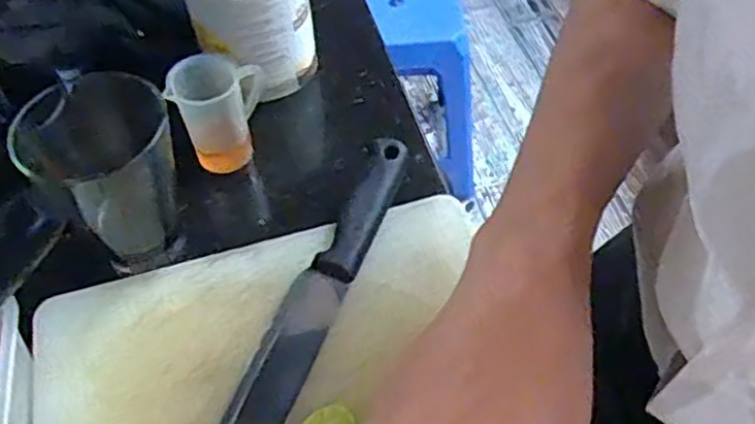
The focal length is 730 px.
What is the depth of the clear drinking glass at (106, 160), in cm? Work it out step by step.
Endpoints: (123, 73), (124, 272)
Real size ≈ 13.3 cm
Size in pixels = √((124 − 123)² + (272 − 73)²) = 199 px
Distance = focal length × real size / size in pixels = 730 × 13.3 / 199 = 48.8 cm
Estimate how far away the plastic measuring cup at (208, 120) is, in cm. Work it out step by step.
Endpoints: (214, 54), (214, 174)
Real size ≈ 9.2 cm
Size in pixels = 174 − 54 = 120 px
Distance = focal length × real size / size in pixels = 730 × 9.2 / 120 = 56.0 cm
